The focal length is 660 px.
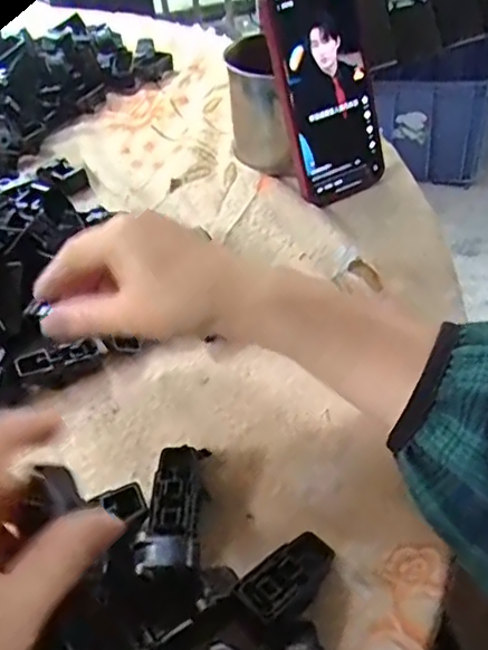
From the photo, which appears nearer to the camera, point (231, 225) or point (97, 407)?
point (97, 407)

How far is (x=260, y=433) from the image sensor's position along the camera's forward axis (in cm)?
36.0

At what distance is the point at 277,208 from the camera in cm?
51.0

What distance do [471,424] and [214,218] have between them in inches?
11.20

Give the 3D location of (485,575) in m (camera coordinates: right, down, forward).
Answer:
(0.106, 0.110, 0.289)

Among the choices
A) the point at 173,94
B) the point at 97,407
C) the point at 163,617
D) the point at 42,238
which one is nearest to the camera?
the point at 163,617

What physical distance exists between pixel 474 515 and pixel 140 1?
2404 mm

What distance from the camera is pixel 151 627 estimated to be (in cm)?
27.9

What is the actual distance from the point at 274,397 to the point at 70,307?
121 millimetres

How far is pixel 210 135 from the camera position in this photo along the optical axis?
599mm

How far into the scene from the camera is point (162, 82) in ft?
2.314

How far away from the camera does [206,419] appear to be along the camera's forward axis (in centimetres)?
36.8

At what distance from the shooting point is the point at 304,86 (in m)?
0.473

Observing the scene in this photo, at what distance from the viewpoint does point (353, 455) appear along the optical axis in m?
0.338

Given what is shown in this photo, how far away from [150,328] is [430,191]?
1.770 m

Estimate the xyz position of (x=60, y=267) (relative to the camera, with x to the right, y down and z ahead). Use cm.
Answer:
(-9.8, -3.1, 35.6)

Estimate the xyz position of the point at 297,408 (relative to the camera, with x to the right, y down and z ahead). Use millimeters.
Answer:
(30, 47, 370)

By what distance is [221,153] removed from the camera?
0.581 m

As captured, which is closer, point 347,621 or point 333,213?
point 347,621

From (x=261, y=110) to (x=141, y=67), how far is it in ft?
0.764

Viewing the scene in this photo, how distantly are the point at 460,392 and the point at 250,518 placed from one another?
118 millimetres

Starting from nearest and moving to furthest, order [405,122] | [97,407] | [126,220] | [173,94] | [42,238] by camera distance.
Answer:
[126,220] → [97,407] → [42,238] → [173,94] → [405,122]

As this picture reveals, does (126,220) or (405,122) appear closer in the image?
(126,220)
